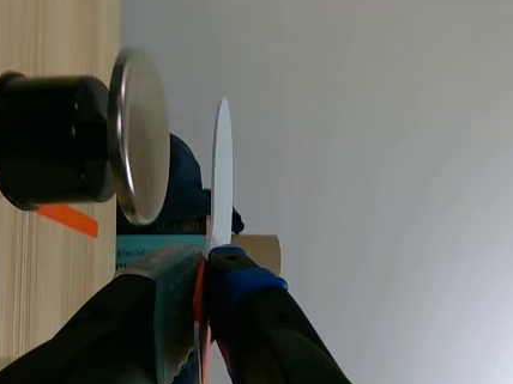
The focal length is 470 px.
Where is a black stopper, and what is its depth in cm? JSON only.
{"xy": [44, 125], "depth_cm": 11.9}
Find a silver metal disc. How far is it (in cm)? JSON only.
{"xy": [138, 113], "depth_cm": 13.0}
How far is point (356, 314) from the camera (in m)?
1.409
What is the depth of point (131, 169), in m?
0.124
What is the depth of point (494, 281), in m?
1.321
